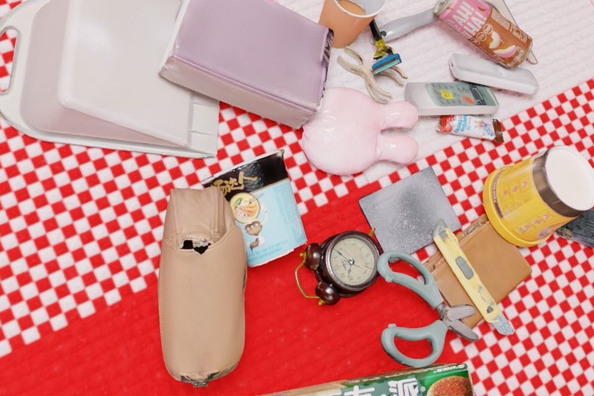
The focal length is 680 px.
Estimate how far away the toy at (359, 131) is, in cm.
92.3
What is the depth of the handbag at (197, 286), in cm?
74.9
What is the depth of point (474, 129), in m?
0.975
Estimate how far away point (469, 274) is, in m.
0.888
